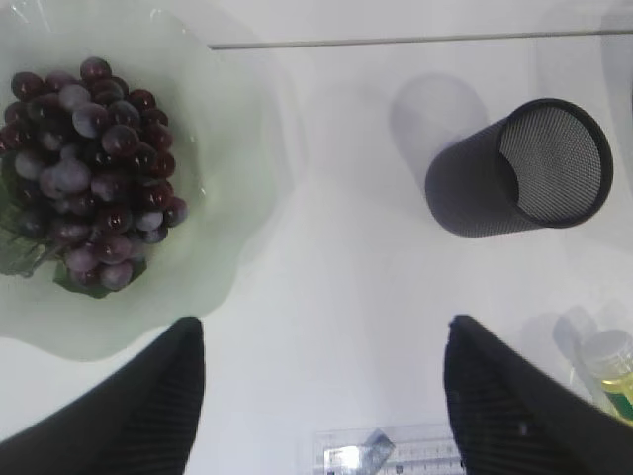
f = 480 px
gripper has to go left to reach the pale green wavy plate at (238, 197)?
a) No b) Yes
b

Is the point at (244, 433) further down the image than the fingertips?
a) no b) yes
b

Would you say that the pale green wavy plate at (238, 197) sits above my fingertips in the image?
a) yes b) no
a

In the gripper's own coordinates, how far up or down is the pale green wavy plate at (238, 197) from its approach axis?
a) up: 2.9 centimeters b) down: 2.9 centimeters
b

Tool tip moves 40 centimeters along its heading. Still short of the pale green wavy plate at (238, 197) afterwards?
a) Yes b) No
b

